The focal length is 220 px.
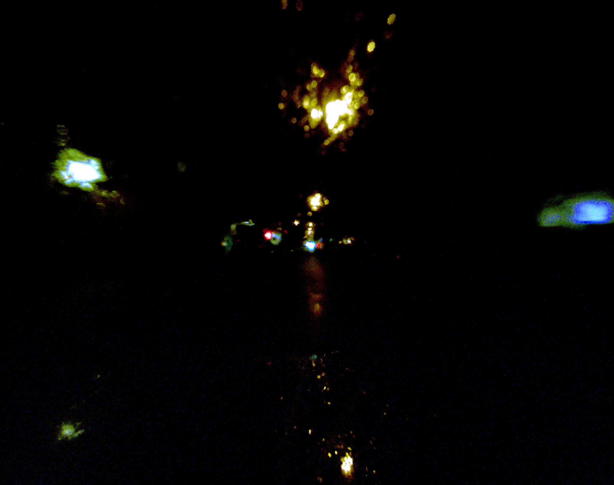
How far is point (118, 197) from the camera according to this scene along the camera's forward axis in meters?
17.6

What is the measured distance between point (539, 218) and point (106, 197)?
27.2 metres

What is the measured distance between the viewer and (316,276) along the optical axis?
35.0 ft

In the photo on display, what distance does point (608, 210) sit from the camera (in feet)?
23.3

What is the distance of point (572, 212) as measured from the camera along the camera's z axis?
26.4ft

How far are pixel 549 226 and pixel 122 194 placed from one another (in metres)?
26.4

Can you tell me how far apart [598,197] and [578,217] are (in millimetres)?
1264

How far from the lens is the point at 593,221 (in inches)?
295

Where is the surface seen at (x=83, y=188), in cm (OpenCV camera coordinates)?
(-2343, -584, 2252)

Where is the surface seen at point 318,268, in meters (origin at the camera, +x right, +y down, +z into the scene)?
(0.68, 1.50, 13.66)

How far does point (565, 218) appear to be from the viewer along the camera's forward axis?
829 cm

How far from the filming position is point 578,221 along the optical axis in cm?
788

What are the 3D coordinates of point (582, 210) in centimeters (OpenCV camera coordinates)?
(988, -124, 777)

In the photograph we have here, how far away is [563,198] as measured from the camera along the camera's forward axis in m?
7.69

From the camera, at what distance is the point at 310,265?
15623 millimetres
